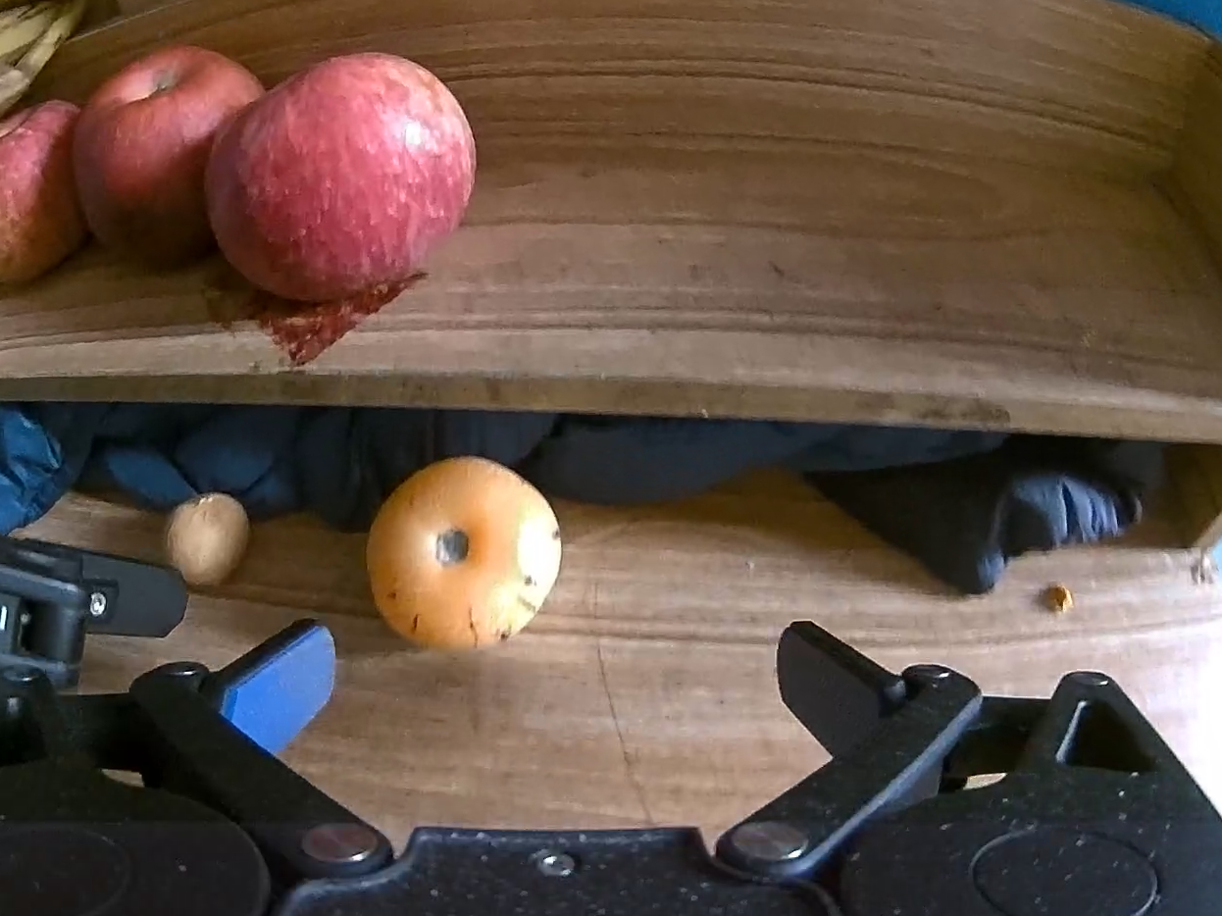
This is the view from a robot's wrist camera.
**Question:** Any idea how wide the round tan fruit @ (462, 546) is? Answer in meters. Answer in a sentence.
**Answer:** The real width of the round tan fruit @ (462, 546) is roughly 0.047 meters.

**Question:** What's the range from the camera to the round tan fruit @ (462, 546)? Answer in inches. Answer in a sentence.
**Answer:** The distance from the camera to the round tan fruit @ (462, 546) is 6.7 inches.

